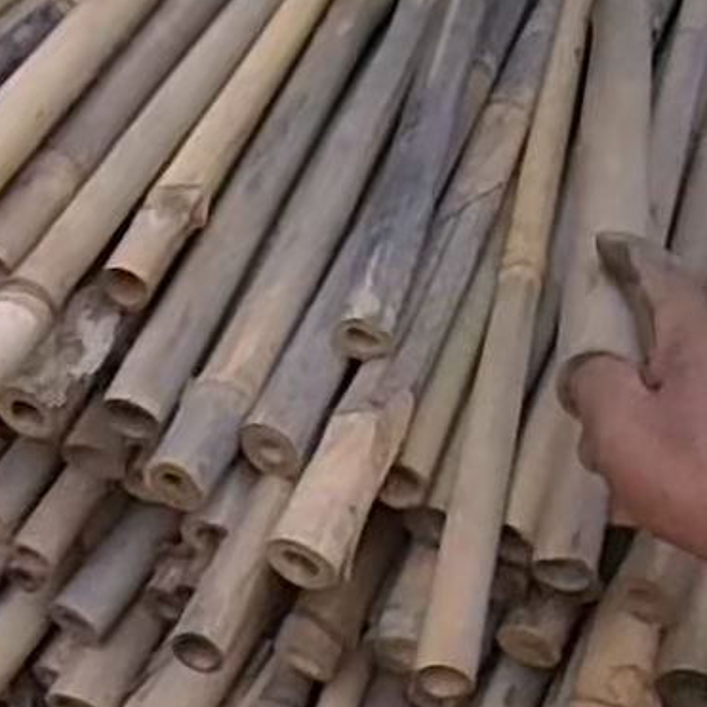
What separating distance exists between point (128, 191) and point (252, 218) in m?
0.082

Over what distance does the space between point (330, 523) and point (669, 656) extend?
0.169m

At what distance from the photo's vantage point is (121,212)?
0.658m

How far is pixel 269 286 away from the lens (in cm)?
67.8

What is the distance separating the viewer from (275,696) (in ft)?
2.371

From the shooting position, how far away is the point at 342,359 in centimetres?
64.6

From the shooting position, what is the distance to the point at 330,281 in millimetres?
676

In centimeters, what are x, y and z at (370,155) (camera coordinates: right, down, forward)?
(1.0, -11.4, 74.0)

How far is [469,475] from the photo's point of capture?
62.2 centimetres

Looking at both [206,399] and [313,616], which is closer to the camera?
[206,399]

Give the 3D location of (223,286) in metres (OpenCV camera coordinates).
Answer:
(-0.068, -0.036, 0.690)

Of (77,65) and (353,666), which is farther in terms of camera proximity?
(353,666)

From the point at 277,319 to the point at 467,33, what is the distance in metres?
0.211

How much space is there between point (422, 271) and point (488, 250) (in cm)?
6.9

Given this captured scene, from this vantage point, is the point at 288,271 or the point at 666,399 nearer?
the point at 666,399

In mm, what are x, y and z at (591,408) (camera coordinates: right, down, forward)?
(87, 20, 471)

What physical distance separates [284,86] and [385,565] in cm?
29.2

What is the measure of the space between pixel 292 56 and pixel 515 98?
145 mm

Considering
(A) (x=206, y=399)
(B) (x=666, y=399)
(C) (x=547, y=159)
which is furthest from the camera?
(C) (x=547, y=159)

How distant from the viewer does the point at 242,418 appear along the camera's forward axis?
62.5cm

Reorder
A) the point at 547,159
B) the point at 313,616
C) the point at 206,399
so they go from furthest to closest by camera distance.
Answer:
the point at 547,159 > the point at 313,616 > the point at 206,399

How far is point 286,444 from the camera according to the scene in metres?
0.614

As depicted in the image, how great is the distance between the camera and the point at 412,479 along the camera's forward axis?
64.0 cm
